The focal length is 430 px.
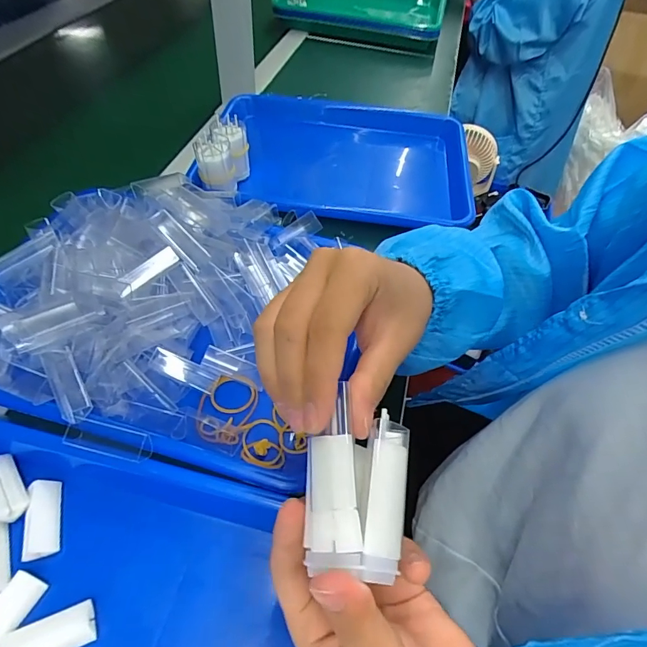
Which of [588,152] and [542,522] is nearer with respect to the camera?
[542,522]

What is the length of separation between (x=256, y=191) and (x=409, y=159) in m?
0.239

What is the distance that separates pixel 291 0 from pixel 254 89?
0.209 metres

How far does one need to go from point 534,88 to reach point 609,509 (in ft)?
3.726

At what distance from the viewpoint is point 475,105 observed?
44.38 inches

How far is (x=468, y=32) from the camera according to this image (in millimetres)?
1010

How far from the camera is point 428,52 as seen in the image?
828 mm

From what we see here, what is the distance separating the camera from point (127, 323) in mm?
342

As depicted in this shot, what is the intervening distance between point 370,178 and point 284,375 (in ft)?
1.807

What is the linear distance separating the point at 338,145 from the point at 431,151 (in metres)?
0.138

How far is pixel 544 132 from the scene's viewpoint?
1.103 meters

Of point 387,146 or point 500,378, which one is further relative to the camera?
point 387,146

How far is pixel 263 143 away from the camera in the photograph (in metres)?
0.641

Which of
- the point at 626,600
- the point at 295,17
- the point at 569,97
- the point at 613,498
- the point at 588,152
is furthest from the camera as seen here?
the point at 588,152

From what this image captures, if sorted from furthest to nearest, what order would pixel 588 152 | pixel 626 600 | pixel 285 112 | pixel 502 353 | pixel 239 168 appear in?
pixel 588 152, pixel 285 112, pixel 239 168, pixel 502 353, pixel 626 600

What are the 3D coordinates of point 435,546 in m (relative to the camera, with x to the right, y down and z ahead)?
(0.091, 0.181, 0.349)

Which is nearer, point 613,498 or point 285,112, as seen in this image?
point 613,498

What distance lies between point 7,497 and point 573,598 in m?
0.335

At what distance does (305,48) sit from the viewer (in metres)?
0.800

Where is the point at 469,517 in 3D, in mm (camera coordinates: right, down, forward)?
(115, 152, 337)

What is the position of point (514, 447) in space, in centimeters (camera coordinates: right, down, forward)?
(13.5, 8.7, 30.4)

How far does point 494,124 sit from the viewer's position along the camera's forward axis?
1.121m

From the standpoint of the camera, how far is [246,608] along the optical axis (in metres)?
0.261
